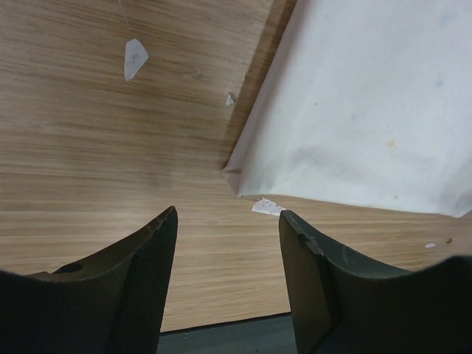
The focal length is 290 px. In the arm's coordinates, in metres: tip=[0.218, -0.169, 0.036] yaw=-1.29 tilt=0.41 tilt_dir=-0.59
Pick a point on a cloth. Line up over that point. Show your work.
Cloth: pixel (359, 121)
Going straight down, the gripper lands at: (216, 185)
Error right in the image ~ 0.088 m
Error up in the image ~ 0.031 m
Image right, in the arm's axes = (cos(yaw), sin(yaw)) = (cos(-1.29), sin(-1.29)) = (0.277, -0.961)
Image up, in the arm's axes = (-sin(yaw), cos(yaw)) = (0.961, 0.277)
Move = error right * image right + error up * image up = 0.088 * (0.277, -0.961) + 0.031 * (0.961, 0.277) = (0.054, -0.076) m
New position = tip + move = (0.218, -0.169) + (0.054, -0.076) = (0.272, -0.245) m
Length of the move = sqrt(0.054**2 + (-0.076)**2) = 0.093 m
Lined up already (within 0.02 m)? 0.093 >= 0.02, so no
